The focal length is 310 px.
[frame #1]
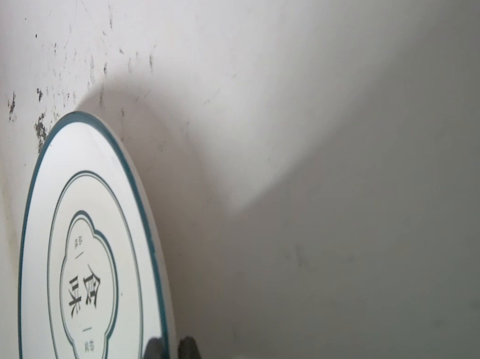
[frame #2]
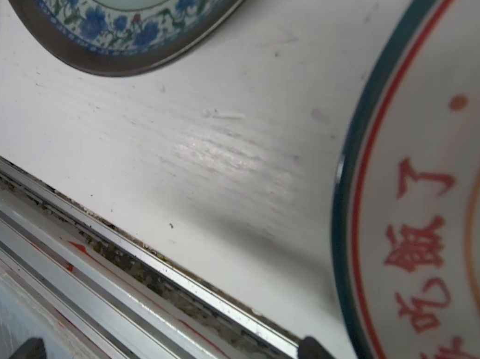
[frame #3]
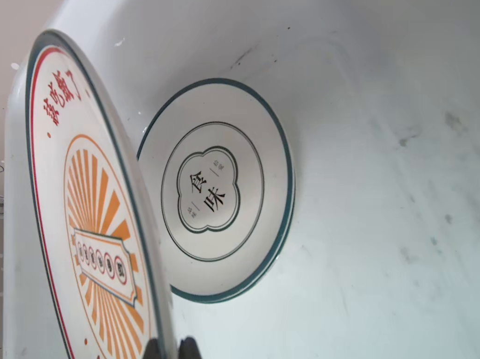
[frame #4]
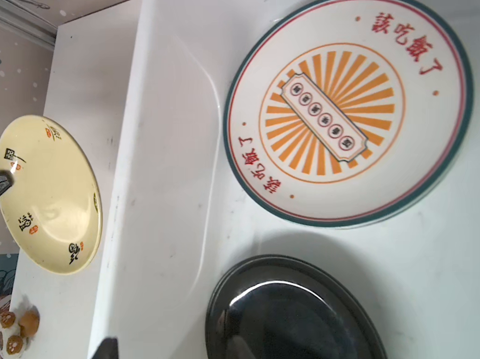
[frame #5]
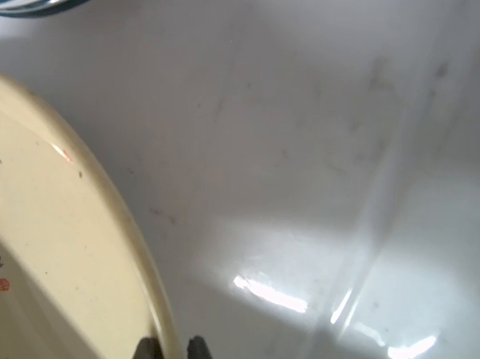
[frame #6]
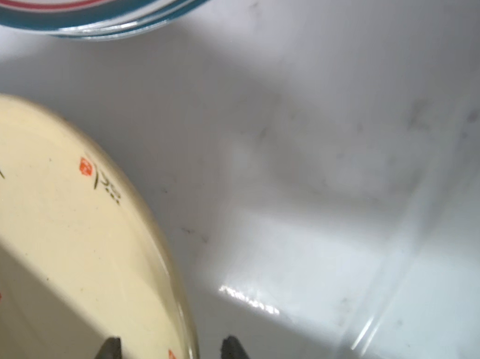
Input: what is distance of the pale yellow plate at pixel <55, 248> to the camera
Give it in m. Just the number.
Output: 0.126
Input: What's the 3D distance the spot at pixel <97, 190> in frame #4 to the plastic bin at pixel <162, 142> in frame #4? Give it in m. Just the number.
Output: 0.068
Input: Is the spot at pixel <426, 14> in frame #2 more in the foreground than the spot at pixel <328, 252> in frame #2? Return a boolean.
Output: true
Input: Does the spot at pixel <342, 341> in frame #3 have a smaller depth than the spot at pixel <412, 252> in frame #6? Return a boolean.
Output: false
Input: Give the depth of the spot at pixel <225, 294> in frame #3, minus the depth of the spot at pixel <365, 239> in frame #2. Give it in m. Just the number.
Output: 0.149
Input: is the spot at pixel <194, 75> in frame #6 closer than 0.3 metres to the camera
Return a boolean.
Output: true
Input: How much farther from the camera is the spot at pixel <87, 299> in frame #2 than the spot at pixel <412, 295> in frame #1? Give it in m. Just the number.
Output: 0.109
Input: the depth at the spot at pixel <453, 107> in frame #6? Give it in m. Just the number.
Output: 0.110
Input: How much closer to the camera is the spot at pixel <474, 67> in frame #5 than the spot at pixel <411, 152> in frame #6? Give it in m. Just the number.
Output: 0.021
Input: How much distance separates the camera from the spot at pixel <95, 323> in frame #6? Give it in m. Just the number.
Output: 0.129
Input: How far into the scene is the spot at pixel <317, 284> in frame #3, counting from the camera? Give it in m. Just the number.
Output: 0.234
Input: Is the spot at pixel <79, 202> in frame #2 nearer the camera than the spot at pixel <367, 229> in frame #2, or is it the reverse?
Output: spot at pixel <367, 229> in frame #2
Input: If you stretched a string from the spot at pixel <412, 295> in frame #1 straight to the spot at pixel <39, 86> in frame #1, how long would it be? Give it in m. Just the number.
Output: 0.250
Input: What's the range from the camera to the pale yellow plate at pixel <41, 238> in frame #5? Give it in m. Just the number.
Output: 0.126
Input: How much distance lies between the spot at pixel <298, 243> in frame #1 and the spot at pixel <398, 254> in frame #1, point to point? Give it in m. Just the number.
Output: 0.023
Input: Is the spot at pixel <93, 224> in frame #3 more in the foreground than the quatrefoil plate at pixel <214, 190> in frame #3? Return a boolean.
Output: true
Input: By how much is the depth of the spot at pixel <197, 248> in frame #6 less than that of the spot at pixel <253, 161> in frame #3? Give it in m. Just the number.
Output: 0.117
